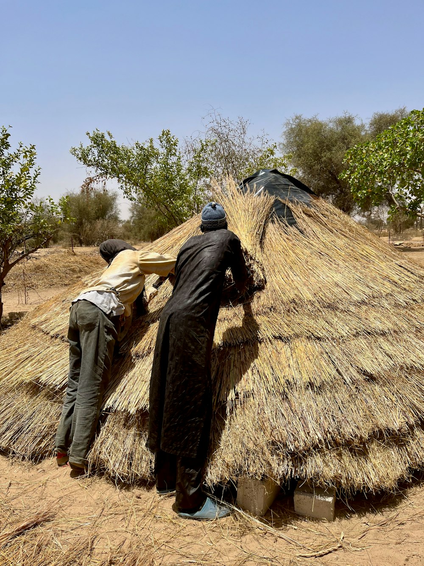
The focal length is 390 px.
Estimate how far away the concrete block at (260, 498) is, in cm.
253.5
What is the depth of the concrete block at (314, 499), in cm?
252.1
